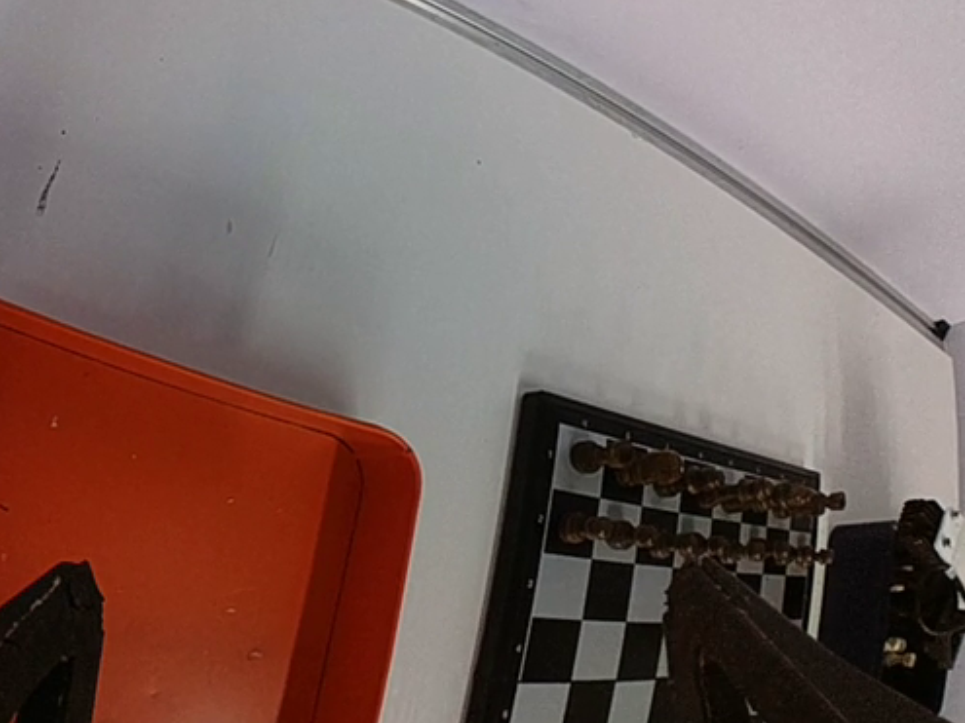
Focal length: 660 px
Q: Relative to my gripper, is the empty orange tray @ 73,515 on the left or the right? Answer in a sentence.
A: Aligning the TCP with the empty orange tray @ 73,515 requires a shift to the left.
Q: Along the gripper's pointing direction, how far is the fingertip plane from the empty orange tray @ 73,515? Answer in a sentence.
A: Counting only the direction the gripper points, the empty orange tray @ 73,515 is ahead of the jaw tips by 0.099 meters.
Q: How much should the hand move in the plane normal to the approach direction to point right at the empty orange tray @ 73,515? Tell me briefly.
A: It's 0.119 meters left and 0.092 meters down.
